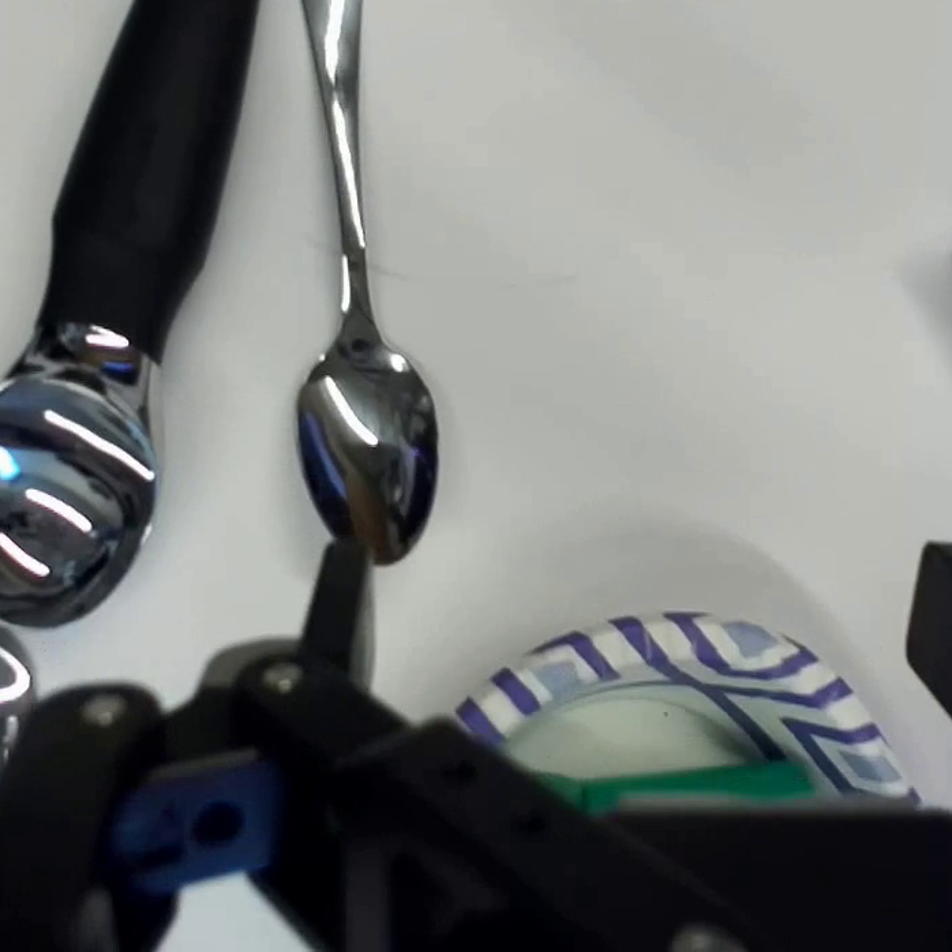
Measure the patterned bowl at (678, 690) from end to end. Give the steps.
Actual span ≈ 10.1 cm
Opposite edges: (486, 684), (867, 712)
Apparent span = √((867 − 486)² + (712 − 684)²) = 382 px
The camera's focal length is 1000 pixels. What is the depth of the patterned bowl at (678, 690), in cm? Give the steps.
Depth = focal length × actual span ÷ apparent span = 1000 × 10.1 ÷ 382 = 26.4 cm
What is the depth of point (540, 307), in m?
0.280
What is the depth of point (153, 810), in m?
0.105
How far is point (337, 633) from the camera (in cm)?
12.8
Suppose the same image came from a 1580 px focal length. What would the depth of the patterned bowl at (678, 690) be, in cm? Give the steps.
Depth = focal length × actual span ÷ apparent span = 1580 × 10.1 ÷ 382 = 41.8 cm
